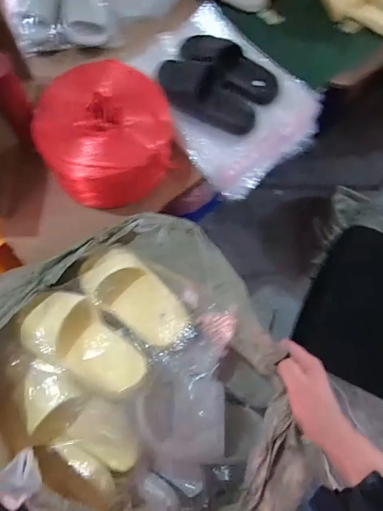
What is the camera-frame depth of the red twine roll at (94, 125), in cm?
69.4
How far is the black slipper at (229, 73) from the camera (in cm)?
81.9
